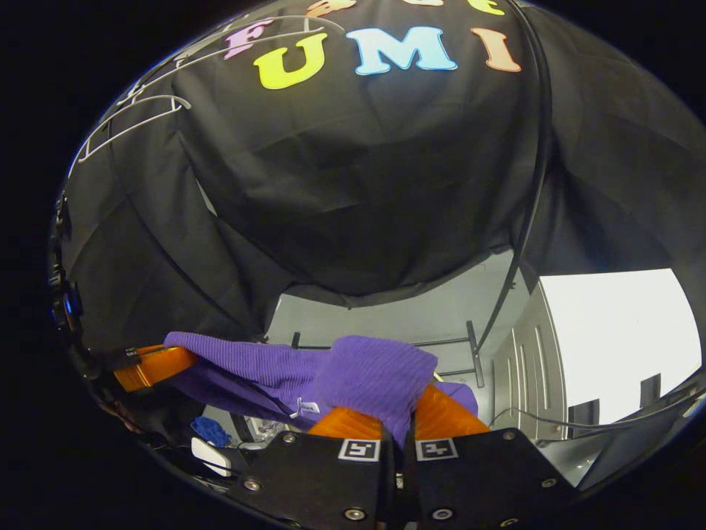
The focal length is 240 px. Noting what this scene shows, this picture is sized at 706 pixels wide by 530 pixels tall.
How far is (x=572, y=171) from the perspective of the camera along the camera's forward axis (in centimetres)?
54.3

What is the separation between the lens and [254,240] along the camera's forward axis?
1.132m

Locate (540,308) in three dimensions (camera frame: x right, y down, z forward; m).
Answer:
(0.366, 0.098, 0.351)

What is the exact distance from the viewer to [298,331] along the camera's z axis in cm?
150.4

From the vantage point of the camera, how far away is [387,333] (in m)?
1.270

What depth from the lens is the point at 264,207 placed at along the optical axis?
991 millimetres

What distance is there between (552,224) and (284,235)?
1303mm

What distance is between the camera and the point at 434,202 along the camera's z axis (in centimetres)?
89.7

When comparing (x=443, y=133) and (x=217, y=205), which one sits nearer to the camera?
(x=443, y=133)

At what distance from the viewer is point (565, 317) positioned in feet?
0.917

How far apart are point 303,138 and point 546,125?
0.786 metres

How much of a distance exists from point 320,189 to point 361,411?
0.929 meters

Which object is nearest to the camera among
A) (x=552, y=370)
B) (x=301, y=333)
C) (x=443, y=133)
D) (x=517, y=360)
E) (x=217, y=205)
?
(x=552, y=370)

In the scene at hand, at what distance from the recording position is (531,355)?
1.226 feet

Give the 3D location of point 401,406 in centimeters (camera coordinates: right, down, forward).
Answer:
(1.9, 7.5, 8.9)

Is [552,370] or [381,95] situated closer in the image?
[552,370]

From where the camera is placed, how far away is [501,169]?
73.1 cm

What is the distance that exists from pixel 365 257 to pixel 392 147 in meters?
0.611

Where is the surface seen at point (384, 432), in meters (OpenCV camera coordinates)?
(0.009, 0.082, 0.078)

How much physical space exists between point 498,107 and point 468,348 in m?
1.238

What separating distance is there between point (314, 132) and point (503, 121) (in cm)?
69.6

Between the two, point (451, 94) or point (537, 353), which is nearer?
point (537, 353)

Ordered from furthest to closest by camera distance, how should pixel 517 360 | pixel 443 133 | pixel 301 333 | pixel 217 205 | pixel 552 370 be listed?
pixel 301 333, pixel 217 205, pixel 443 133, pixel 517 360, pixel 552 370
